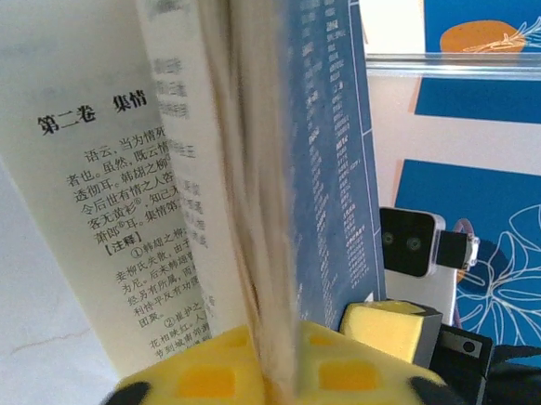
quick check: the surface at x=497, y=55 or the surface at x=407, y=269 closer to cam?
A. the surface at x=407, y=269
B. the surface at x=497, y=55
A. the surface at x=407, y=269
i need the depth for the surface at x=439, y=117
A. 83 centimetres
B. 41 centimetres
A. 83 centimetres
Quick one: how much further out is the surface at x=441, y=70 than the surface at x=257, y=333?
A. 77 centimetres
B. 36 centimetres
A. 77 centimetres
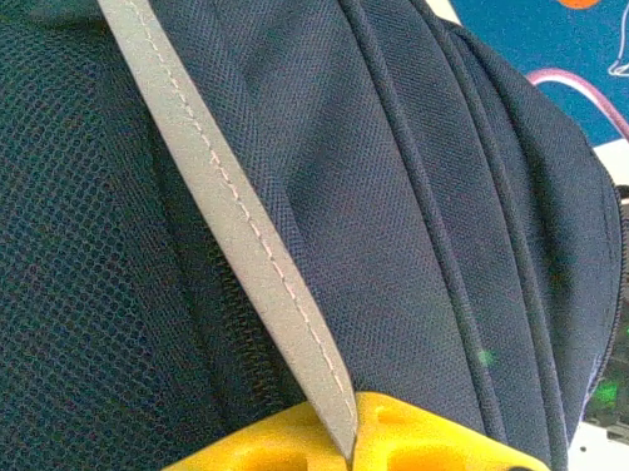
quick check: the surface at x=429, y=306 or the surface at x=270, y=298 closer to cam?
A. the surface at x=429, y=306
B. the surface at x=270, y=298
B. the surface at x=270, y=298
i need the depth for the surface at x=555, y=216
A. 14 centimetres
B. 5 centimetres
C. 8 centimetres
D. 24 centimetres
A. 14 centimetres
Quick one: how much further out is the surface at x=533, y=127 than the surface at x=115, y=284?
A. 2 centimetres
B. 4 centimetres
B. 4 centimetres
